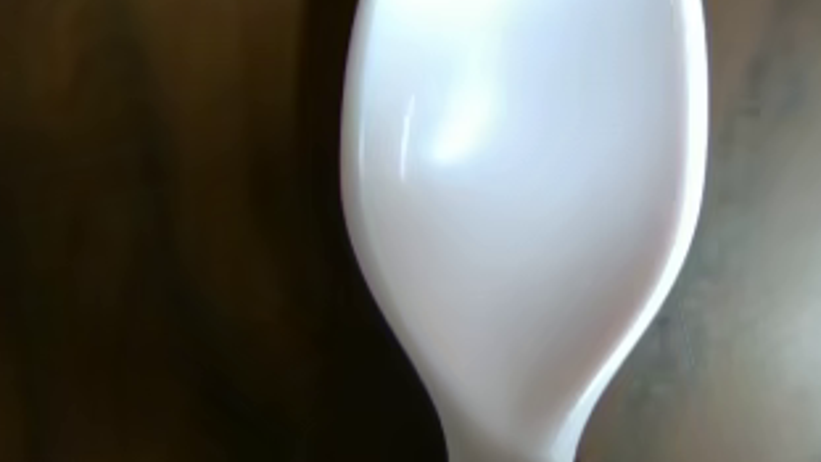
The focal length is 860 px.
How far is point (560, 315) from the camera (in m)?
0.083
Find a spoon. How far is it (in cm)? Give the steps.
Pixel: (526, 51)
Edges: (357, 256), (685, 256)
Size in the image = 685 − 357 = 328 px
True size ≈ 3.1 cm
Depth = focal length × true size / size in the image = 860 × 3.1 / 328 = 8.1 cm
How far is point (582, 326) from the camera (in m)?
0.083
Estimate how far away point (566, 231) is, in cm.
8.2
